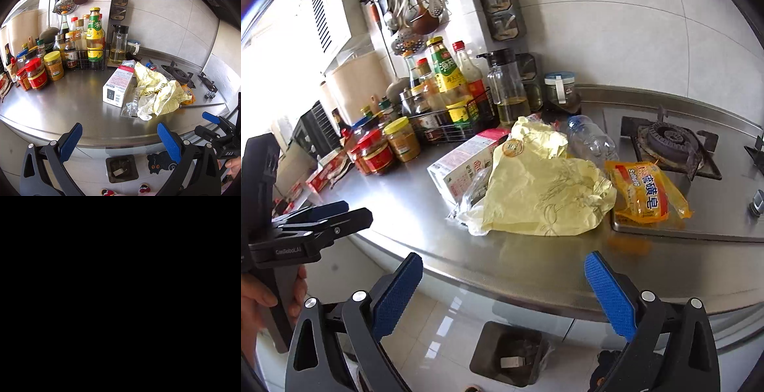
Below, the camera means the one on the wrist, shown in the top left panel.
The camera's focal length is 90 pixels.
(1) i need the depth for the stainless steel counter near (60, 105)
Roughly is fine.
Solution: 24 cm
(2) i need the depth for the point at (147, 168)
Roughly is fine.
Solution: 74 cm
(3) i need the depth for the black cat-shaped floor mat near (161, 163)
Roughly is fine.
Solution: 78 cm
